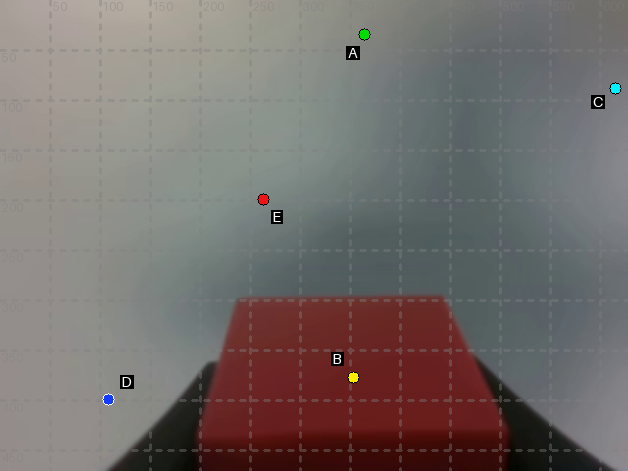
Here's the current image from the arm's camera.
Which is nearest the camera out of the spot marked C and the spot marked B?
spot marked B
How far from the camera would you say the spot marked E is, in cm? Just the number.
18.3
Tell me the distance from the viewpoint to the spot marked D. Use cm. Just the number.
20.9
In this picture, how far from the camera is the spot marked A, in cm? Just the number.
16.2
